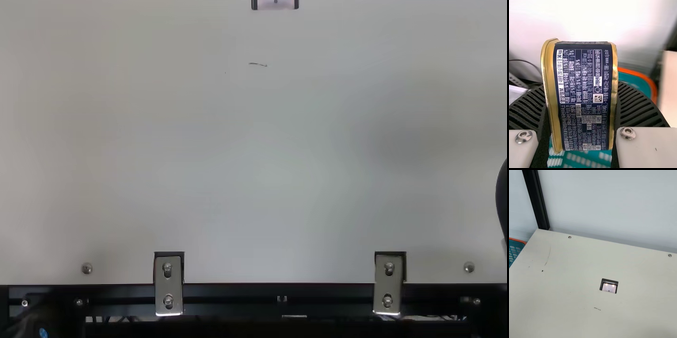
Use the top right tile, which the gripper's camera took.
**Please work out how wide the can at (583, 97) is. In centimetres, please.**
About 4.8 centimetres

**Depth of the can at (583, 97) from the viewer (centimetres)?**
About 9.4 centimetres

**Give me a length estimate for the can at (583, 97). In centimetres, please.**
About 8.4 centimetres

